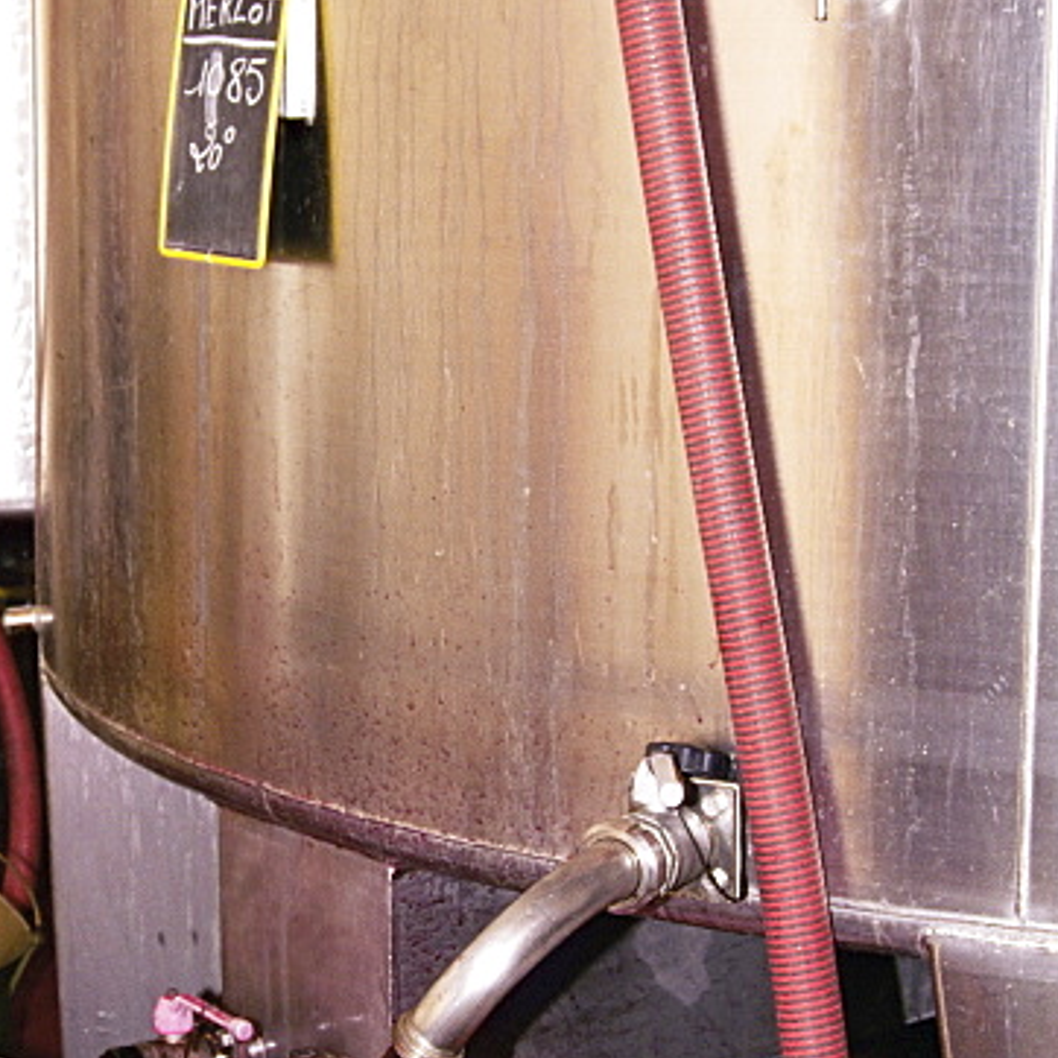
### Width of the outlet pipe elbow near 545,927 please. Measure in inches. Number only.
1.9

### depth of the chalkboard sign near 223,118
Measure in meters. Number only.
3.296

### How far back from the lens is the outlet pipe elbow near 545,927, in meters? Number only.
2.951

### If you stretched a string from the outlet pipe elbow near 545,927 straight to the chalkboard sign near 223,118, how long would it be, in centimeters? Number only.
77.5

